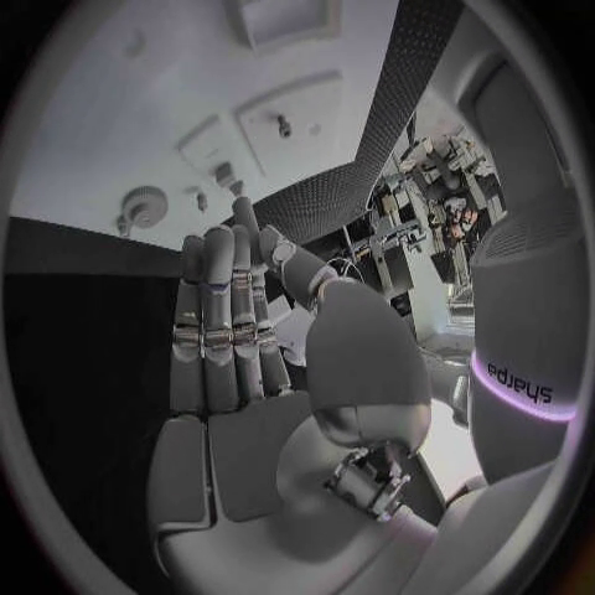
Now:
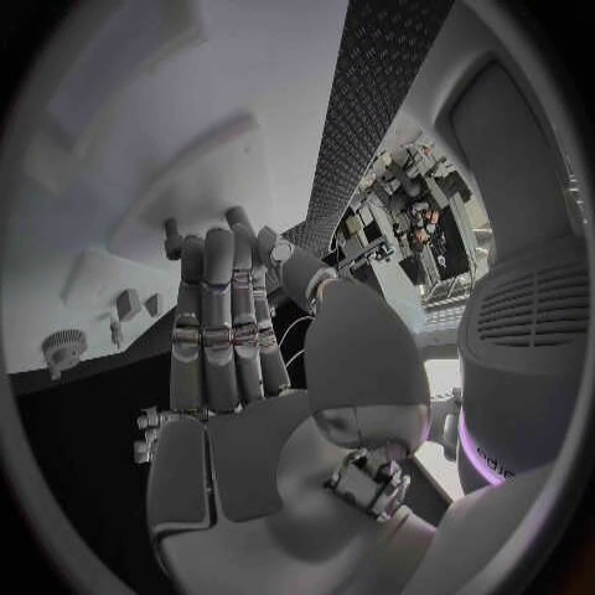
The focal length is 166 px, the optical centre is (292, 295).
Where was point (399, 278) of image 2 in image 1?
[429, 271]
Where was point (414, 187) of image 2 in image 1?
[453, 180]
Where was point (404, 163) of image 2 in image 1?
[445, 154]
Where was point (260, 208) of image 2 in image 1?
[329, 135]
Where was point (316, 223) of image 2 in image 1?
[360, 170]
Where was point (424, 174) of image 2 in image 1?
[464, 168]
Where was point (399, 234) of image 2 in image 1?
[434, 226]
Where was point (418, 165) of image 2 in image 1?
[459, 159]
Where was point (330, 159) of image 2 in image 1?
[377, 114]
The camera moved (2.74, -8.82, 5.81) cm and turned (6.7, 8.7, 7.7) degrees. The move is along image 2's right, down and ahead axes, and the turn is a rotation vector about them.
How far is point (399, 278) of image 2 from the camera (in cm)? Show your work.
Same point in image 1: (429, 271)
Lens distortion: too large to triangulate
Depth: about 316.2 cm
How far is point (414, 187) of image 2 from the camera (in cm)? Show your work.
Same point in image 1: (453, 180)
Lens distortion: too large to triangulate
Depth: about 173.9 cm
